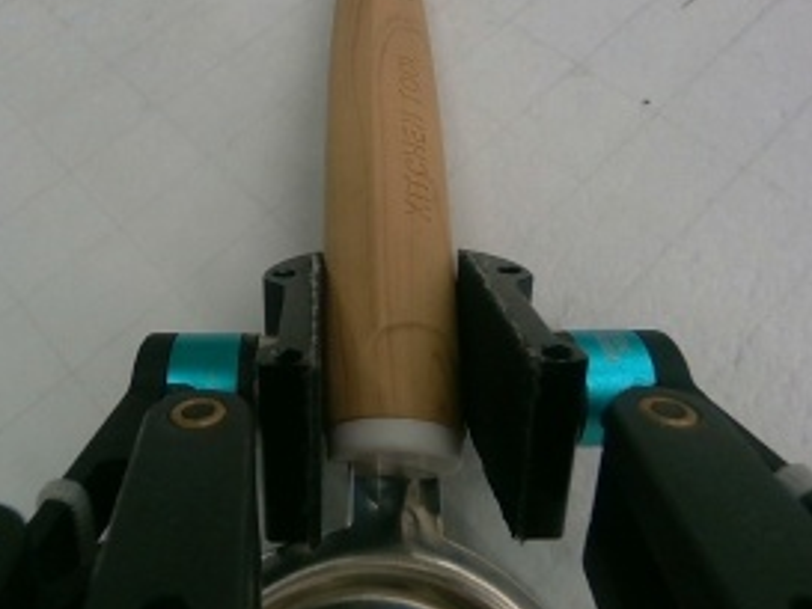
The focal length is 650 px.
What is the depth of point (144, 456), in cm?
6.1
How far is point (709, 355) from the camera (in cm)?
10.9
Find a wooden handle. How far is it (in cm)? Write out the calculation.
Position in the image: (388, 221)
Edge pixels: (328, 195), (444, 191)
Span in pixels = √((444 - 328)² + (195 - 191)²) = 116 px
Physical span ≈ 1.7 cm
Distance from the camera = focal length · physical span / span in pixels = 650 · 1.7 / 116 = 9.5 cm
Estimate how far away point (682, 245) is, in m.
0.118
